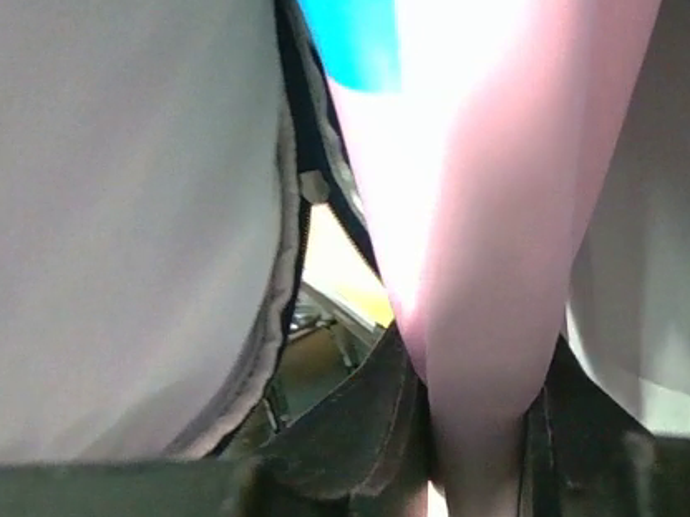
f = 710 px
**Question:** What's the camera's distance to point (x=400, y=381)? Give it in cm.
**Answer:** 10.5cm

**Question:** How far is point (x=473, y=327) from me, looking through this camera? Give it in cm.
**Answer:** 8.8cm

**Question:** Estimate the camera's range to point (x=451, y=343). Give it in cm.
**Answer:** 9.1cm

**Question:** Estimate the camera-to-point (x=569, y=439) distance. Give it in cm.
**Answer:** 8.8cm

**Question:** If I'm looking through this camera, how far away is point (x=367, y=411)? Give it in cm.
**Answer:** 9.4cm

